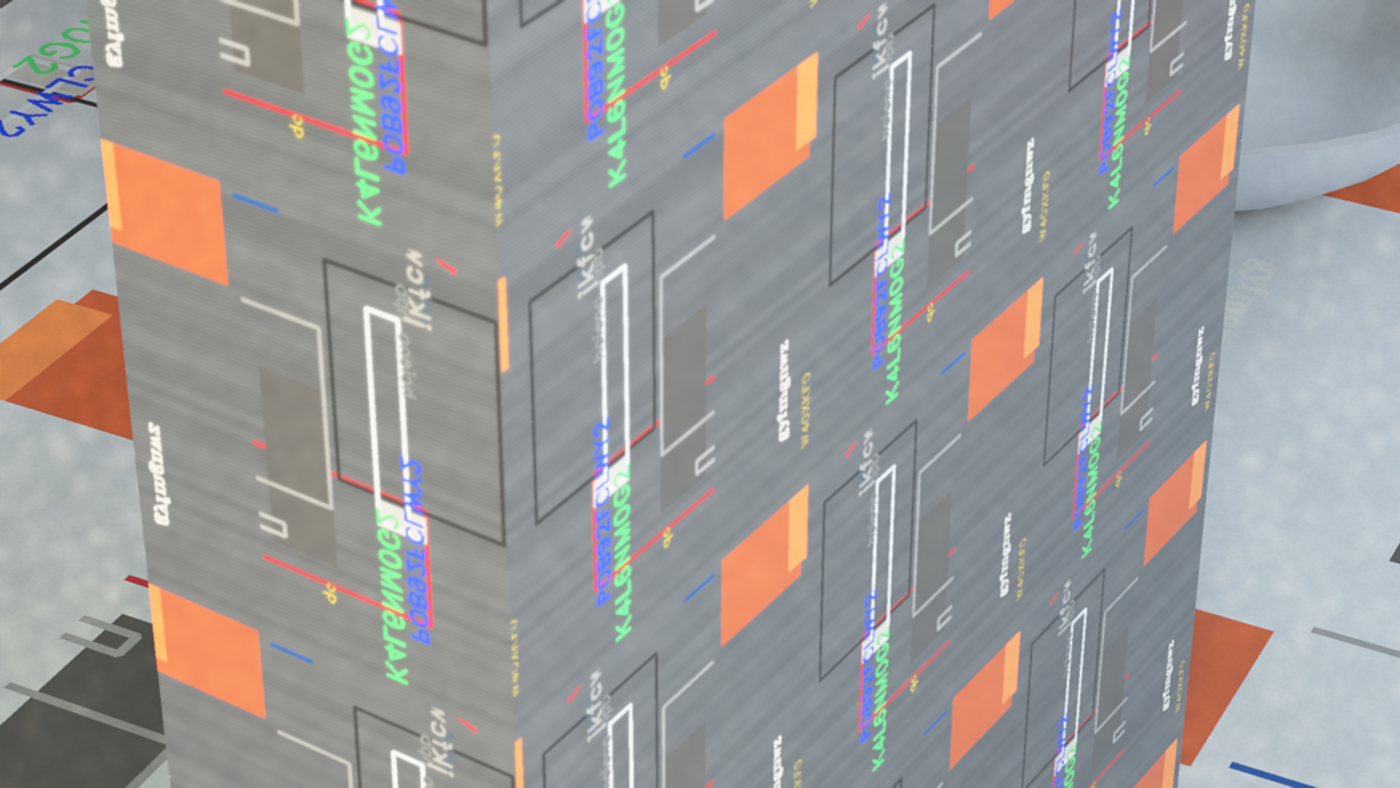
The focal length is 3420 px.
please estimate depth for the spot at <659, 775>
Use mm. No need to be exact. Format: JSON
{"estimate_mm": 418}

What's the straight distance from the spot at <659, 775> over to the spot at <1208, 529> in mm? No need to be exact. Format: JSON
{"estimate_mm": 273}

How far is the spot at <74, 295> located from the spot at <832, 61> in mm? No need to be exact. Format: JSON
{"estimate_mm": 377}

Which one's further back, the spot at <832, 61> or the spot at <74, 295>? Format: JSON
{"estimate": "spot at <74, 295>"}

